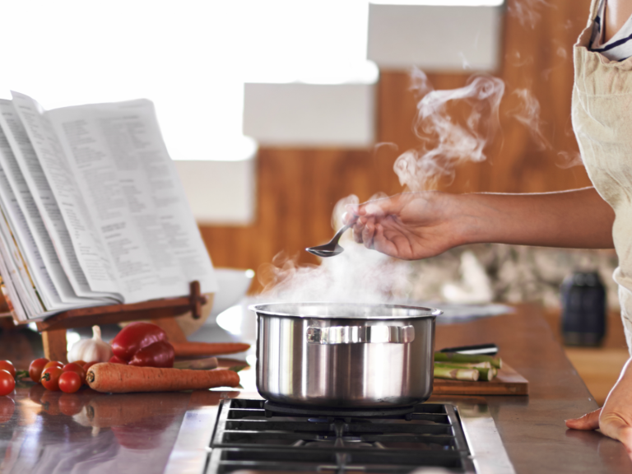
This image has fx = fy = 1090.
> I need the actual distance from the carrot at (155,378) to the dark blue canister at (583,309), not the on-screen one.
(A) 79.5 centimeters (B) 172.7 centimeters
(B) 172.7 centimeters
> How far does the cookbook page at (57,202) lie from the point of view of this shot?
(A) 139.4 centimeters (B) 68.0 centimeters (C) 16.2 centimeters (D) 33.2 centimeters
(A) 139.4 centimeters
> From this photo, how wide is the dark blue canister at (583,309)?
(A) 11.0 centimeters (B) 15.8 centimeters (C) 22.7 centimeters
(A) 11.0 centimeters
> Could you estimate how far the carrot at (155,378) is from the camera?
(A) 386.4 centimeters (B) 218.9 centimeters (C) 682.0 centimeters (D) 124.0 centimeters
(D) 124.0 centimeters
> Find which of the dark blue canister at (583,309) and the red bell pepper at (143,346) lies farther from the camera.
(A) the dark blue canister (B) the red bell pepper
(A) the dark blue canister
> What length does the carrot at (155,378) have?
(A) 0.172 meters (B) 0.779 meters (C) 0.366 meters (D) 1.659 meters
(A) 0.172 meters
